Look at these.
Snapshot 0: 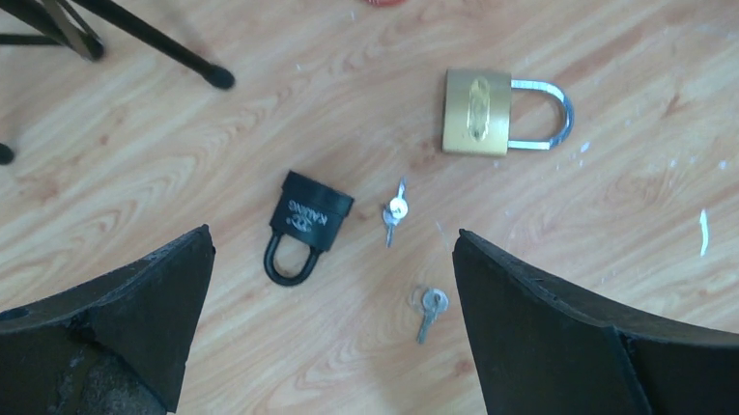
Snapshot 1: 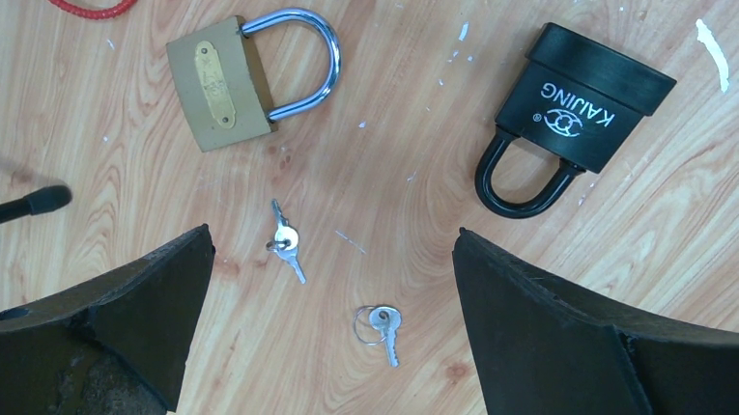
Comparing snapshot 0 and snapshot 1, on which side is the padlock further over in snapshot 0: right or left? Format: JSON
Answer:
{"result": "right"}
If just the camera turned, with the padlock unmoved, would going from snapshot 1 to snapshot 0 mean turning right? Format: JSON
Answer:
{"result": "no"}
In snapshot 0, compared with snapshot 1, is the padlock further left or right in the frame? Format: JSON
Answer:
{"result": "right"}
